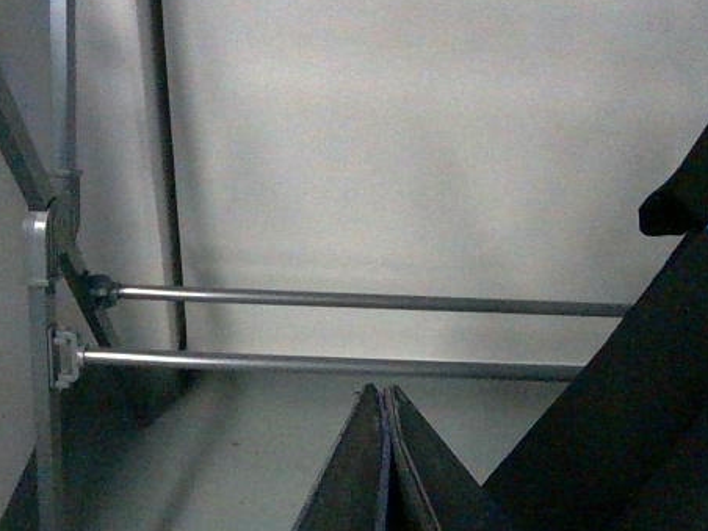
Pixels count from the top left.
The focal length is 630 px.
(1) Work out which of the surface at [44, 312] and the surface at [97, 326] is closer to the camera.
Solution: The surface at [44, 312].
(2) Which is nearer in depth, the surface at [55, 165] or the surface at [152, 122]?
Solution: The surface at [55, 165].
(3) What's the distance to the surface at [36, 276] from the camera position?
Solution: ~0.799 metres.
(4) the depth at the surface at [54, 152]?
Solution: ~0.874 metres.
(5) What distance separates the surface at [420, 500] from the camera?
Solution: ~0.074 metres.
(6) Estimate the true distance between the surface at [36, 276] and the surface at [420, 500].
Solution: ~0.842 metres.
